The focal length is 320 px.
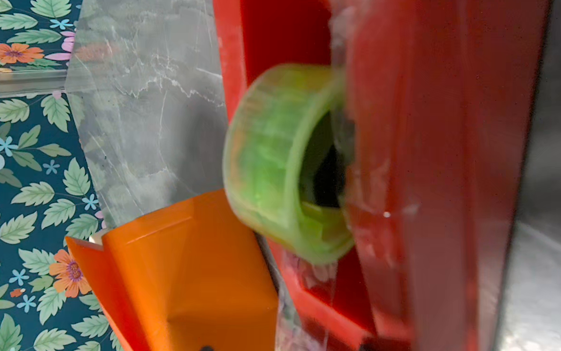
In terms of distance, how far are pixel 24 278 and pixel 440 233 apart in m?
0.85

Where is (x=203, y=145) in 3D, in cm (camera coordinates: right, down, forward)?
(-6.0, -2.2, 25.2)

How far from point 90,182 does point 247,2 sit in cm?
80.6

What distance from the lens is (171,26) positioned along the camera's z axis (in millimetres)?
250

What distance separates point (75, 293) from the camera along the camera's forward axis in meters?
0.71

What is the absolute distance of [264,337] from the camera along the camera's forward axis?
19.8 centimetres

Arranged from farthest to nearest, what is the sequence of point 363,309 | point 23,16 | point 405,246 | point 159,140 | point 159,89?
point 23,16, point 159,140, point 159,89, point 363,309, point 405,246

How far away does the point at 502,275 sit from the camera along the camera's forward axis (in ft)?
0.35

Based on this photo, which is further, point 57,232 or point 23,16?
point 57,232

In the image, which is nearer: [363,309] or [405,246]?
[405,246]

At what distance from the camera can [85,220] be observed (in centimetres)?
73.7

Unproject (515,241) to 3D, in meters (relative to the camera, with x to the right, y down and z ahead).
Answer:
(0.075, 0.020, 0.103)

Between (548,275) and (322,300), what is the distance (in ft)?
0.23

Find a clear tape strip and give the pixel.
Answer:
[301,327]

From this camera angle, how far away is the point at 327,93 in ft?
0.20

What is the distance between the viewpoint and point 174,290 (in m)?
0.18

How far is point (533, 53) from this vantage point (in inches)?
3.22

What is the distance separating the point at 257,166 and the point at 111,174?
1.722 ft
